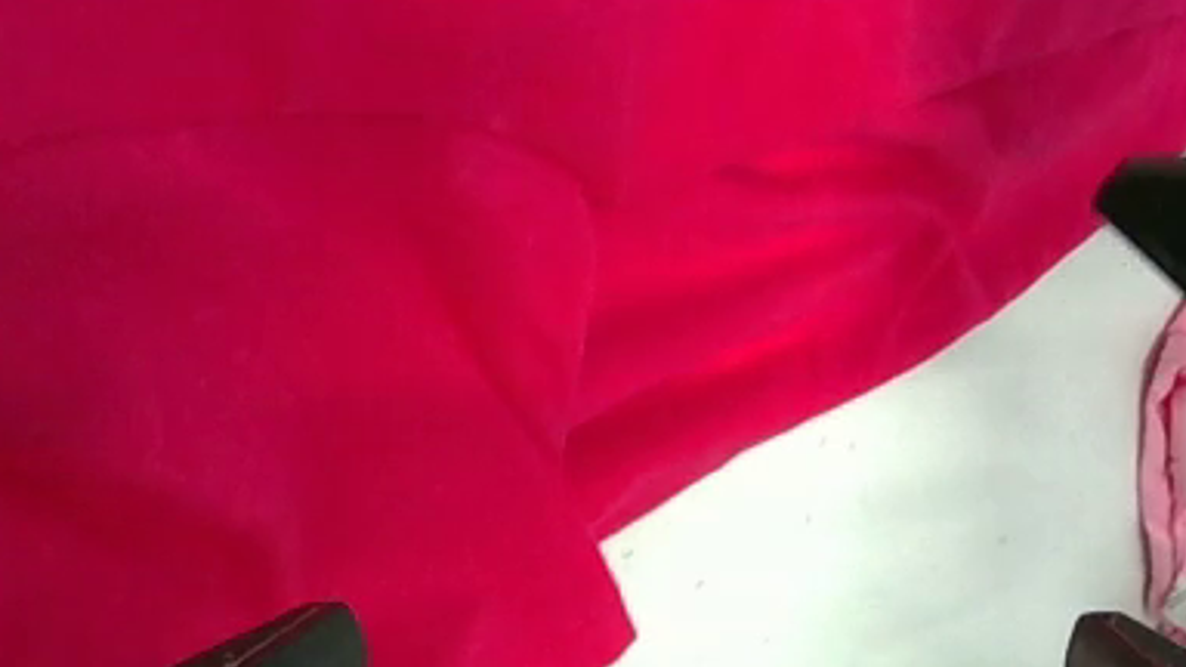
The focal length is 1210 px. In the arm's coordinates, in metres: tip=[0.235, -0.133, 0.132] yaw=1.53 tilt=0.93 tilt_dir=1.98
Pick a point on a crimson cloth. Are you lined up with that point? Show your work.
Crimson cloth: pixel (347, 155)
Where the gripper would land if it went straight down: (261, 394)
Error right in the picture: about 0.024 m
Error up in the picture: about 0.036 m
Picture right, in the arm's axes = (cos(yaw), sin(yaw)) = (cos(1.53), sin(1.53)) = (0.041, 0.999)
Picture up, in the arm's axes = (-sin(yaw), cos(yaw)) = (-0.999, 0.041)
Move = error right * picture right + error up * picture up = 0.024 * (0.041, 0.999) + 0.036 * (-0.999, 0.041) = (-0.035, 0.025) m
New position = tip + move = (0.235, -0.133) + (-0.035, 0.025) = (0.200, -0.108) m
Length of the move = sqrt((-0.035)^2 + 0.025^2) = 0.043 m
Lined up (within 0.02 m)? 0.043 >= 0.02, so no
